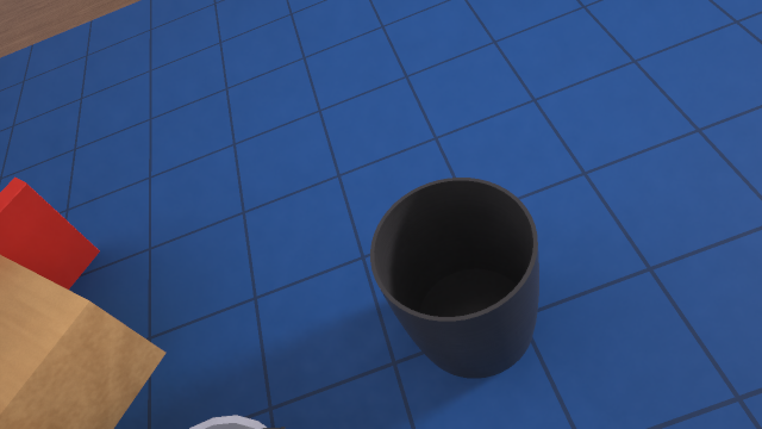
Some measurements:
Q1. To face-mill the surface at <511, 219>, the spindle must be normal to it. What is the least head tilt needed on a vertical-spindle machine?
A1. 89 degrees.

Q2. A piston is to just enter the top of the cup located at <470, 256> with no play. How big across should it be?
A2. 6 centimeters.

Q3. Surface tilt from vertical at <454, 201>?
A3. 1 degree.

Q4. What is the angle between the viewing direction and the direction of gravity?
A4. 38 degrees.

